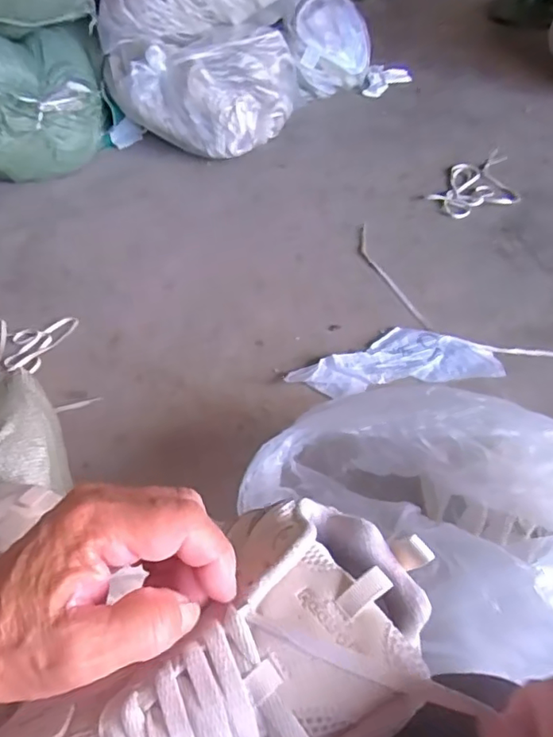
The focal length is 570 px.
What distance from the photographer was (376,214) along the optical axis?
116.4 centimetres

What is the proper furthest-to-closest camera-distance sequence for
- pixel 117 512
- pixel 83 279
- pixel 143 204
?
pixel 143 204 → pixel 83 279 → pixel 117 512

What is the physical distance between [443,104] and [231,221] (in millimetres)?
678

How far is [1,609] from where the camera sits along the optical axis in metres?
0.207

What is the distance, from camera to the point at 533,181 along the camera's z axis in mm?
1182

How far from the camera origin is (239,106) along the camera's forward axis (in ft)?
4.189

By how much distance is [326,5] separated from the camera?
1.470 metres

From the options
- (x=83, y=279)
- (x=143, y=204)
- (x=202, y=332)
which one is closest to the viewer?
(x=202, y=332)

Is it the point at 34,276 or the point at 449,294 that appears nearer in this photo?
the point at 449,294

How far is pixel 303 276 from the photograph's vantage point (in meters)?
1.052

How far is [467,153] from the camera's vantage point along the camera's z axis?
1274mm

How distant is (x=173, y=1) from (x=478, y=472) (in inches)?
51.87

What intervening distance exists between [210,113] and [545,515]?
3.711 feet

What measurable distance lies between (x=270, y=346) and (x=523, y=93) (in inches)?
41.88

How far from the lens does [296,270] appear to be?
107.3 cm

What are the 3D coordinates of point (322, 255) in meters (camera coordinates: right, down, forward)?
(0.087, -0.217, 1.086)

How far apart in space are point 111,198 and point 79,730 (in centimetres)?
124.2

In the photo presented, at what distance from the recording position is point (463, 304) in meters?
0.980

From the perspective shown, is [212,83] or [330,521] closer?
[330,521]

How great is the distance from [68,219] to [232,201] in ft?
1.214

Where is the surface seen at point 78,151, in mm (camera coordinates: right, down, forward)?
(-478, -524, 1369)

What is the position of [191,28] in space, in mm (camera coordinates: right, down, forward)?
(-211, -838, 1401)

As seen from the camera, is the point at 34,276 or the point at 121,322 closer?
the point at 121,322
